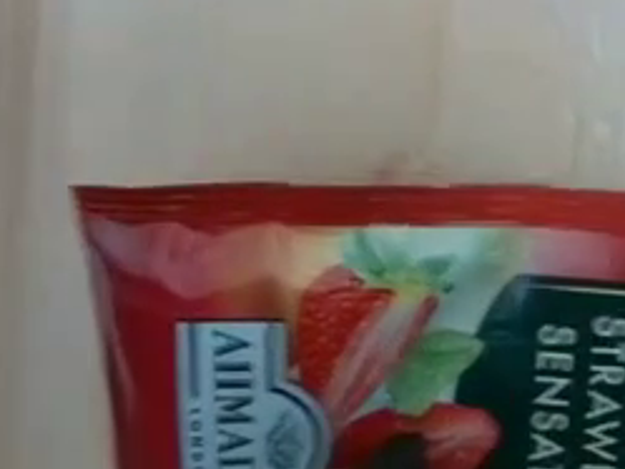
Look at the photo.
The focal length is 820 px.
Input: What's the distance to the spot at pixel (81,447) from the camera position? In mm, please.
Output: Looks like 106 millimeters.
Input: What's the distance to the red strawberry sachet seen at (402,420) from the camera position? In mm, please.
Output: Looks like 87 millimeters.
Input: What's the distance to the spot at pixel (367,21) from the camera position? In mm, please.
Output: Looks like 93 millimeters.
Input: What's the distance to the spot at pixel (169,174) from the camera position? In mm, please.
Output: Looks like 100 millimeters.
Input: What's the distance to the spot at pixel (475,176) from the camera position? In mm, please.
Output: Looks like 91 millimeters.
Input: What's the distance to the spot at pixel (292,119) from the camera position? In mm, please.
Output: Looks like 96 millimeters.
